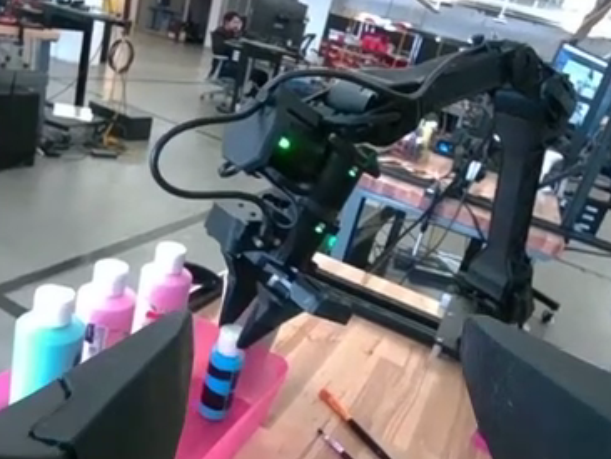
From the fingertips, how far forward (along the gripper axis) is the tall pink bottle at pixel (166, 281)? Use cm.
37.6 cm along the approach axis.
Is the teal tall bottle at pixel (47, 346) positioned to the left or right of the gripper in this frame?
Left, no doubt.
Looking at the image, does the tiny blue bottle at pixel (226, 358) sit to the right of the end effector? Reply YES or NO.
NO
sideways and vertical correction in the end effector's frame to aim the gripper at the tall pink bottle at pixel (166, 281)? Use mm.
The gripper should go 118 mm left and 145 mm down.
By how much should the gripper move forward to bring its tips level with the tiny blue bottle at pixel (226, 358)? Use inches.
That'd be 14.4 in.
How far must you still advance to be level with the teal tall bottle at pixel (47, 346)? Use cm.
It's 24.7 cm.
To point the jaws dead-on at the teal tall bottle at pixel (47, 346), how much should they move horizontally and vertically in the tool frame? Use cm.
The sideways and vertical offset from the gripper's axis to the teal tall bottle at pixel (47, 346) is 17.9 cm left and 14.2 cm down.
